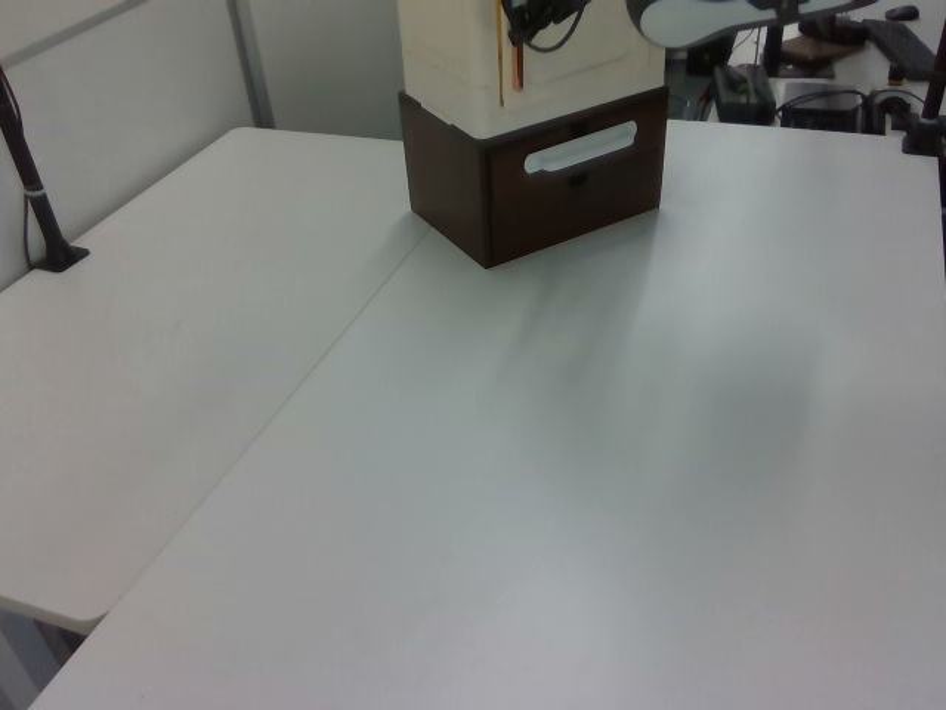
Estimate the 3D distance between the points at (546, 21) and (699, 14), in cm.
29.4
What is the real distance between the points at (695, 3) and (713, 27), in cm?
3.5
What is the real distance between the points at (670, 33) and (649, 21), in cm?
2.5
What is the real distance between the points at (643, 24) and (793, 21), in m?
0.149
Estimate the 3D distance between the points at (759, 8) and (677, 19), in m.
0.079
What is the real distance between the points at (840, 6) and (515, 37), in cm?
43.8
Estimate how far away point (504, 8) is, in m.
1.106
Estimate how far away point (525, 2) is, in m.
1.102
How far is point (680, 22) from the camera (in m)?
0.925
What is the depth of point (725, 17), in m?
0.916
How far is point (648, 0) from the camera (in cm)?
92.5
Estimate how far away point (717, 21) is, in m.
0.921
